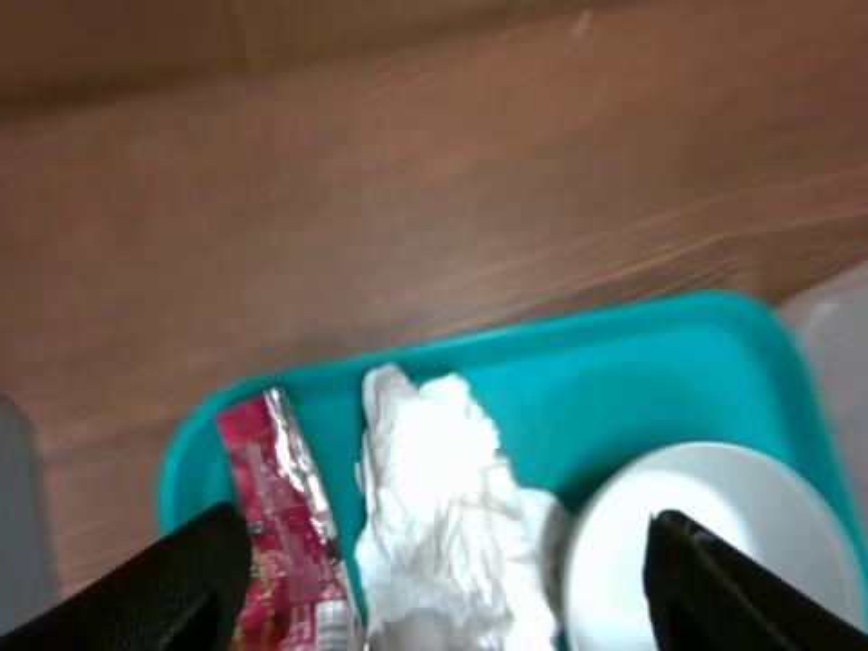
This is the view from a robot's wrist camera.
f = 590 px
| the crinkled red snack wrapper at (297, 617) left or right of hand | left |
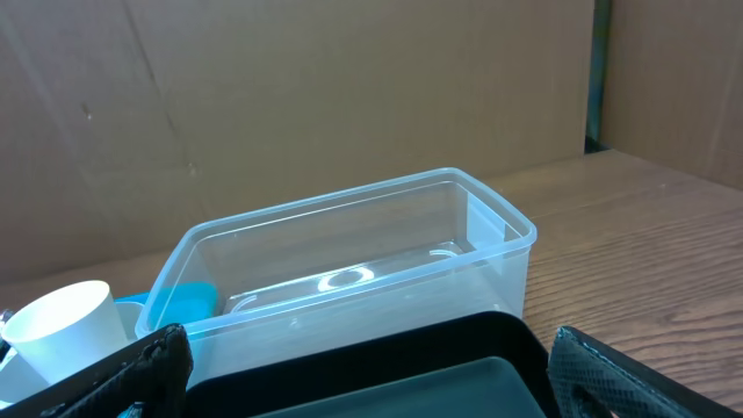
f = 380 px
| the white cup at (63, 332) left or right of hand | left |
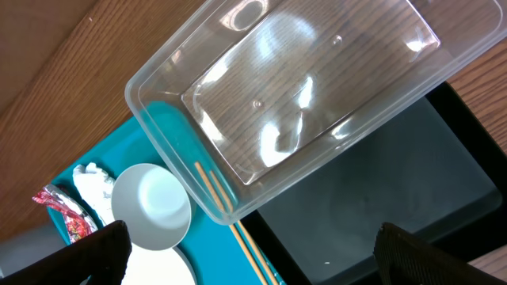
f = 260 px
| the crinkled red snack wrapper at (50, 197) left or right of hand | left |
